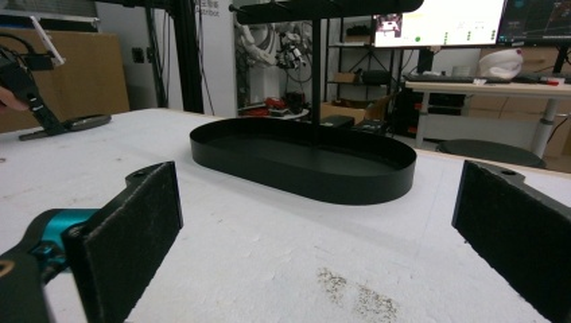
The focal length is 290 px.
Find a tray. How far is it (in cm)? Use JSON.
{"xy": [340, 166], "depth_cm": 35.9}
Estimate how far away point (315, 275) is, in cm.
18.7
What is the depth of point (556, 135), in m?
2.196
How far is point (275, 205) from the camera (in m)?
0.271
